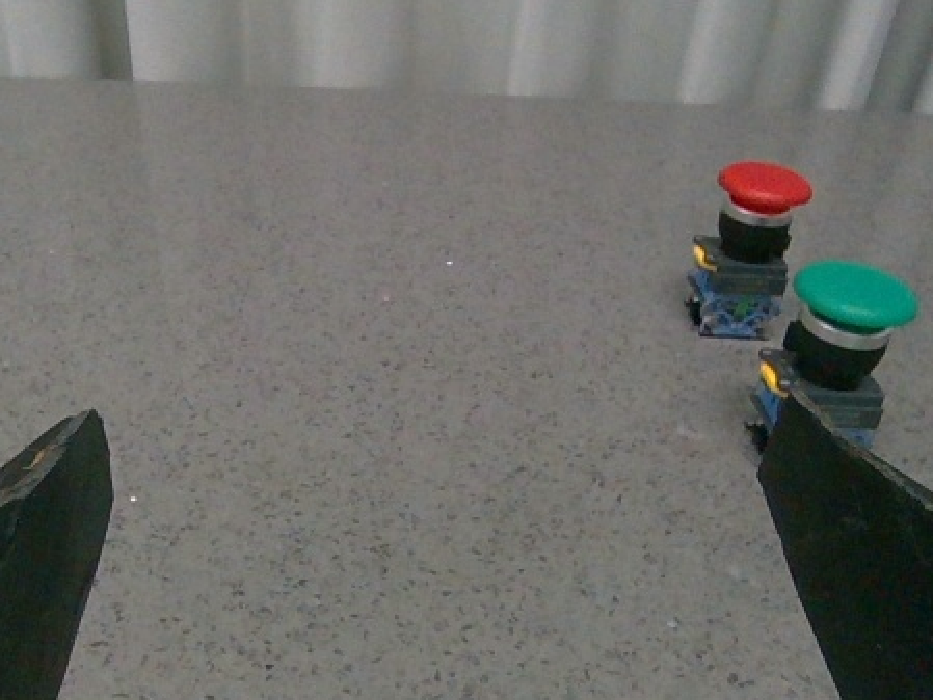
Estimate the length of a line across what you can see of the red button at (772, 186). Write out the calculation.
True size: about 3.6 cm
Edge pixels: (724, 186), (811, 186)
Apparent size = 811 - 724 = 87 px
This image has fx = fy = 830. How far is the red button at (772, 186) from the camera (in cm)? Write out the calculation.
Distance = focal length * true size / apparent size = 830 * 3.6 / 87 = 34.3 cm
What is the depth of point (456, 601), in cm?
25.7
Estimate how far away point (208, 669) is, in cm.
23.6
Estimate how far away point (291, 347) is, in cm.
37.5
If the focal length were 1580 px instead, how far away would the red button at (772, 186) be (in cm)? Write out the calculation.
Distance = focal length * true size / apparent size = 1580 * 3.6 / 87 = 65.4 cm
